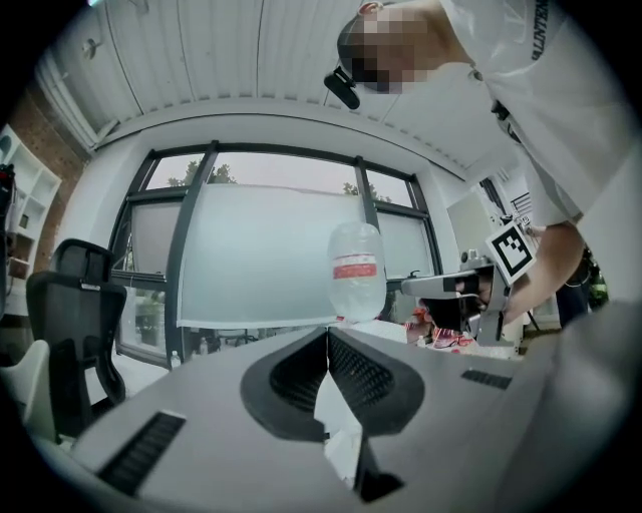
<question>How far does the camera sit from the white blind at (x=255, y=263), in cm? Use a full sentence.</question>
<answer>The white blind at (x=255, y=263) has a depth from the camera of 116.1 cm.</answer>
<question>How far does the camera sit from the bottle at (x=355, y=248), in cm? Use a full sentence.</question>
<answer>The bottle at (x=355, y=248) has a depth from the camera of 65.0 cm.</answer>
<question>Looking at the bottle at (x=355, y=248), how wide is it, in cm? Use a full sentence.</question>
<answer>Side to side, the width of the bottle at (x=355, y=248) is about 23.8 cm.</answer>
